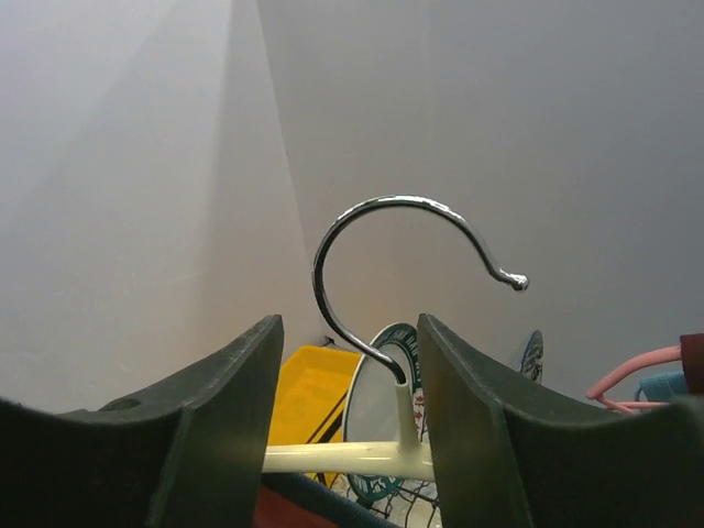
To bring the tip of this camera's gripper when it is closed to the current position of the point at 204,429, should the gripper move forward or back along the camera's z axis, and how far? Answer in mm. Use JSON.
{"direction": "back", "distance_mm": 80}

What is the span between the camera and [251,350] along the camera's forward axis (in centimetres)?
10.6

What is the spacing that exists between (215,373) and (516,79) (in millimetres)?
696

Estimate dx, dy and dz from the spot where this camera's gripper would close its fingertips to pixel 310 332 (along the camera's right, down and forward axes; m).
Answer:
(-0.113, 0.157, 1.044)

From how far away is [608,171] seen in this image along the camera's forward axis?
24.37 inches

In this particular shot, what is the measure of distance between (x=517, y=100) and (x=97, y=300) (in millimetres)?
784

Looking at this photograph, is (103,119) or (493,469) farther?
(103,119)

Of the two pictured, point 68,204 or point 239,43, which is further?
point 239,43

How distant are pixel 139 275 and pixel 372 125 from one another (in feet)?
1.746

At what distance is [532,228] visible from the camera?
72.2 centimetres

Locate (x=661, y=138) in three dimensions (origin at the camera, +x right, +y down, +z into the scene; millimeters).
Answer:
(409, -173, 565)

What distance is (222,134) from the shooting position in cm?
89.2

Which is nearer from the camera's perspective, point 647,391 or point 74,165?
point 647,391

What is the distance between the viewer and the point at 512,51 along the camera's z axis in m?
0.639

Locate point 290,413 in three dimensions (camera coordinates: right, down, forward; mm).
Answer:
(-135, 318, 950)

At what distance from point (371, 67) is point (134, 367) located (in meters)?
0.731

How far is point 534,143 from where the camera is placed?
669 millimetres

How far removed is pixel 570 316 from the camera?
2.428 feet

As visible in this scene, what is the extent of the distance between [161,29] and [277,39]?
23.9cm

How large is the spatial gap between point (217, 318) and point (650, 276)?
81.7cm

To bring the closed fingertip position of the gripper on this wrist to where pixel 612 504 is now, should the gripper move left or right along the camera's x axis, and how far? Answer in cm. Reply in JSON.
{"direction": "right", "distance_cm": 2.6}

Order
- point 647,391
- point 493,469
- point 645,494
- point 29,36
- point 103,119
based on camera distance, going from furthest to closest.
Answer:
1. point 103,119
2. point 29,36
3. point 647,391
4. point 493,469
5. point 645,494

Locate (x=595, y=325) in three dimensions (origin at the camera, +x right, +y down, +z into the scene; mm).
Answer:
(407, 94, 718)

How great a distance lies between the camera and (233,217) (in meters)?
0.946

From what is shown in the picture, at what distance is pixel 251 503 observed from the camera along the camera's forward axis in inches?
3.89

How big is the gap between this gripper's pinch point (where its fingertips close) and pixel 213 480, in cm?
8.0

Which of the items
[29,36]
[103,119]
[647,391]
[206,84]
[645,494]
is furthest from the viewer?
[206,84]
